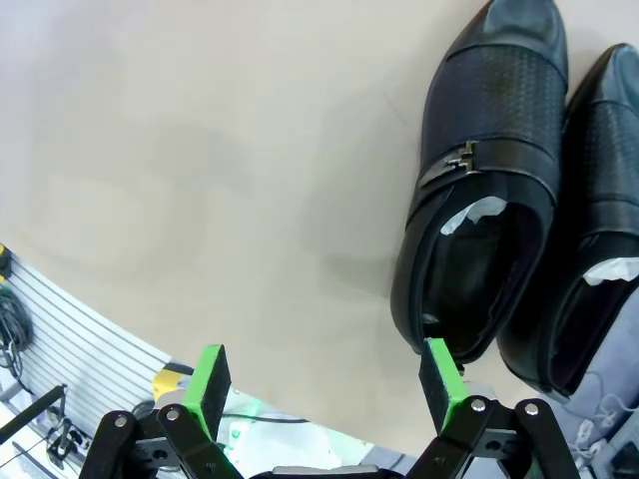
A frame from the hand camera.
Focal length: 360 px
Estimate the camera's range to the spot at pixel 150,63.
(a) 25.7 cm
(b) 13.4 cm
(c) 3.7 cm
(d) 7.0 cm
a
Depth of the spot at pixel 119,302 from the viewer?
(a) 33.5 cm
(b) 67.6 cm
a
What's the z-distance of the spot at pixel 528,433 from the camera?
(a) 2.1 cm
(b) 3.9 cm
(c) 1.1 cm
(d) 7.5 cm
d
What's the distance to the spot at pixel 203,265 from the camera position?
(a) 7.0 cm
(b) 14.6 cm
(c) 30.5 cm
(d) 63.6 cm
c
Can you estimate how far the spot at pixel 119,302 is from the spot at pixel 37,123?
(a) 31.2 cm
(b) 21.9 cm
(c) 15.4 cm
b
